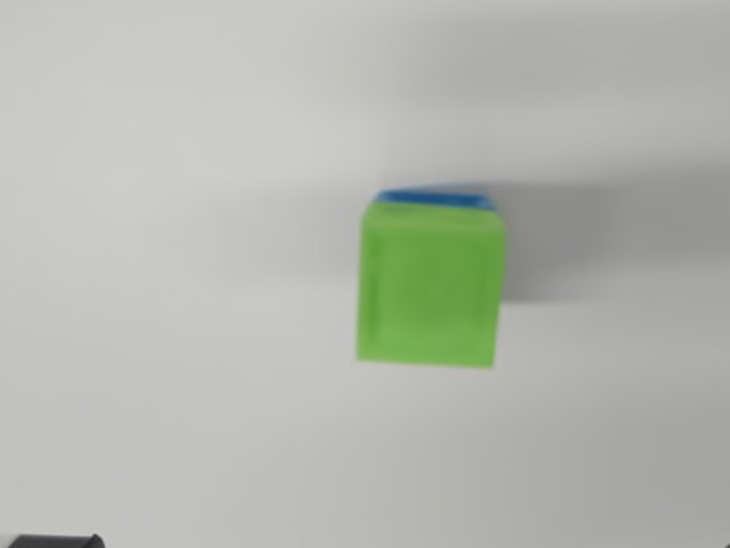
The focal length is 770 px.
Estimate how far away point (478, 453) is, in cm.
42.2
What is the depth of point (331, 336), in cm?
40.3
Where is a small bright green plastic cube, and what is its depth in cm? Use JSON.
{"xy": [433, 260], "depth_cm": 28.5}
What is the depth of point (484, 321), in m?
0.29
